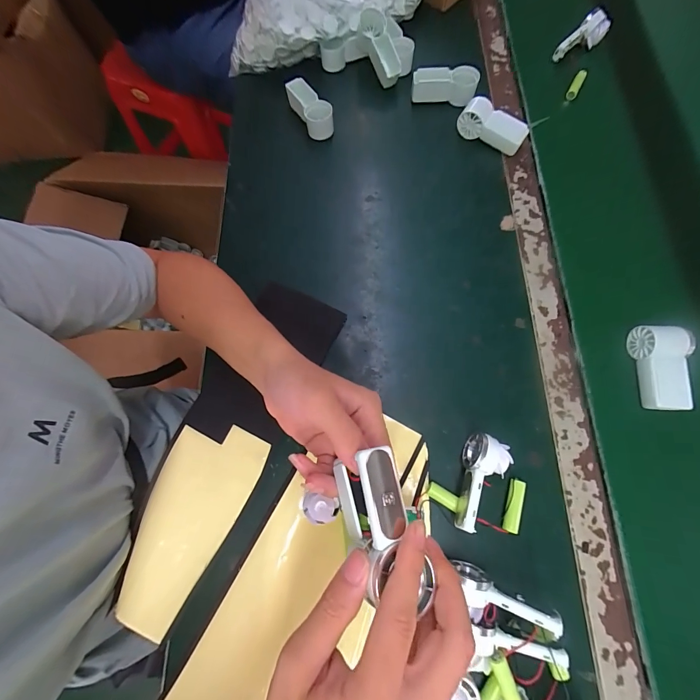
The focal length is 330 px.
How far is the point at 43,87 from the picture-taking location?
107.0 cm

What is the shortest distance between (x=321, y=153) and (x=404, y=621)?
0.679 metres

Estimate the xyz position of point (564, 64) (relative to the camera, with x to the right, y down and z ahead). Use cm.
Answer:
(36.1, -48.0, 55.4)

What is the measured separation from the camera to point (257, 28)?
470mm

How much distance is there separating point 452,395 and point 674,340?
0.814ft

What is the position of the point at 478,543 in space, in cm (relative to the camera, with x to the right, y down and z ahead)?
(13.0, 19.5, 33.3)

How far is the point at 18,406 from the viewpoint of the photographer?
0.236m

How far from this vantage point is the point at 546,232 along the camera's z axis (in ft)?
1.437

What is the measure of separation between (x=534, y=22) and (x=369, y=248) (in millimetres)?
970

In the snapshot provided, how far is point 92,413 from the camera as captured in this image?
0.305 meters

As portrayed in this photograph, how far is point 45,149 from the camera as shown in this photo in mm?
1142

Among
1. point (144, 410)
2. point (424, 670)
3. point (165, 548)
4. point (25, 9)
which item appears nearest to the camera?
point (424, 670)

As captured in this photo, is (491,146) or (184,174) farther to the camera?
(184,174)

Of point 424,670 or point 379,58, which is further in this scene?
point 379,58

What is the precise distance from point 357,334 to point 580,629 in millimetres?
363

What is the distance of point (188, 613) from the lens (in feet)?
1.043

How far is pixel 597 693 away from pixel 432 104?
2.340 ft

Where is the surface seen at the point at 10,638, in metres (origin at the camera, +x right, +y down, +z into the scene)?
(-0.220, 0.187, 0.214)

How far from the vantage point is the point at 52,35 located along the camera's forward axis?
1.023 metres

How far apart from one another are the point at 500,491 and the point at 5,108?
66.31 inches

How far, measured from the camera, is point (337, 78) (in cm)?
53.0

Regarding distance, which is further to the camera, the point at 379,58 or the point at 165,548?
the point at 379,58

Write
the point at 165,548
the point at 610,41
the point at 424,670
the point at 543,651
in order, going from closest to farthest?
the point at 424,670 < the point at 543,651 < the point at 165,548 < the point at 610,41
